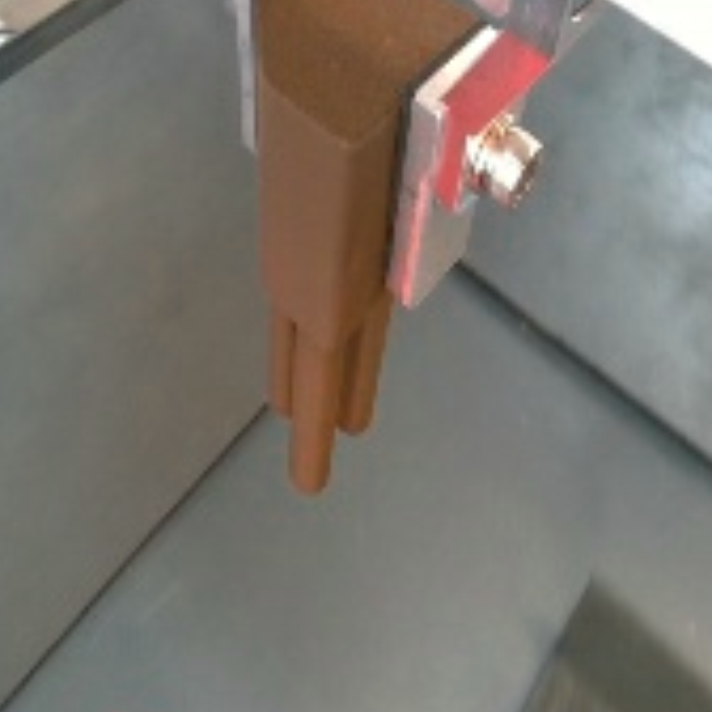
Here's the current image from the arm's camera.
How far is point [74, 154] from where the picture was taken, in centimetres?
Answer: Point [74, 154] sits about 36.4 cm away.
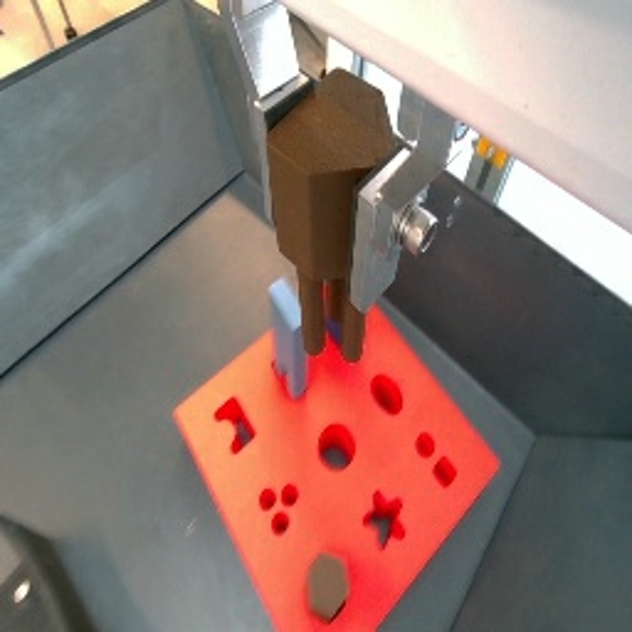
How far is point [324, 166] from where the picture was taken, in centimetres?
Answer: Point [324, 166] sits about 11.5 cm away.
